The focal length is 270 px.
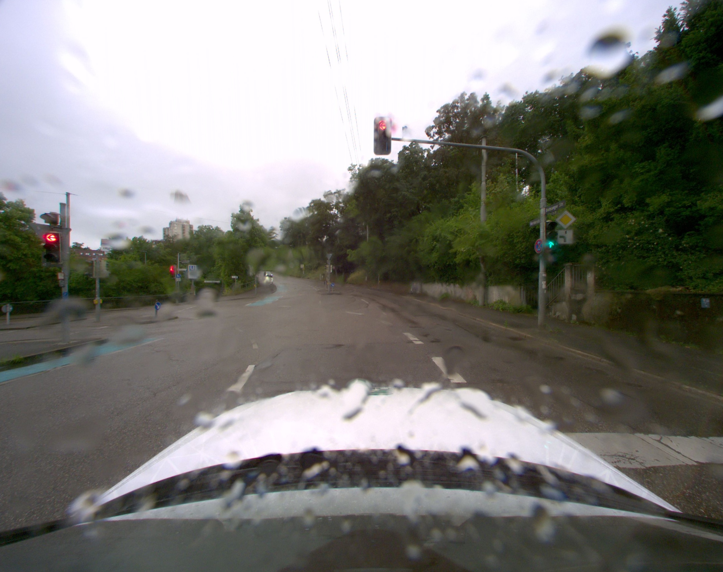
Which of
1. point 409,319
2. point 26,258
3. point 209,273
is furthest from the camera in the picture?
point 209,273

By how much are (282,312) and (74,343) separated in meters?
7.84

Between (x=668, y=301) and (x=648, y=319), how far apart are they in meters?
0.64

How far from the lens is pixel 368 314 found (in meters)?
13.0

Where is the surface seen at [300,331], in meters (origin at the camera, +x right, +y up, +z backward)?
(-2.18, -1.52, -8.91)

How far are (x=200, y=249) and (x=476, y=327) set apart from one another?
87.9 metres

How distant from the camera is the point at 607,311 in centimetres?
799

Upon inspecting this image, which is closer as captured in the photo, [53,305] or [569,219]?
[569,219]

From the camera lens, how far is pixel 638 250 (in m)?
7.11

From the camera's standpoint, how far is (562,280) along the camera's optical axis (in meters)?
9.90

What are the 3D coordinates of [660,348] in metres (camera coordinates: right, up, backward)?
(6.31, -1.37, -5.81)

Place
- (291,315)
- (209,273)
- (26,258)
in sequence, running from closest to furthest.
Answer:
(291,315) → (26,258) → (209,273)

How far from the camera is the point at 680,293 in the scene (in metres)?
6.17

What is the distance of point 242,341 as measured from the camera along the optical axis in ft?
25.2

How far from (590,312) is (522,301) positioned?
3713 millimetres

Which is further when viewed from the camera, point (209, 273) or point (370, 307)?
point (209, 273)

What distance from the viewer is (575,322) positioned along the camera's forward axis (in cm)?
913

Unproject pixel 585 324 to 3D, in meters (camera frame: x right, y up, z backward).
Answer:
(7.07, -1.28, -8.75)

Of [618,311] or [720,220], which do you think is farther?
[618,311]

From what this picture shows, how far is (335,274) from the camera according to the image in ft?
178

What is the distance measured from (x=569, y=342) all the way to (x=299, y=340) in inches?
270

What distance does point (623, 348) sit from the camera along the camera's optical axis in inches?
228

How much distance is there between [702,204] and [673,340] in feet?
9.87
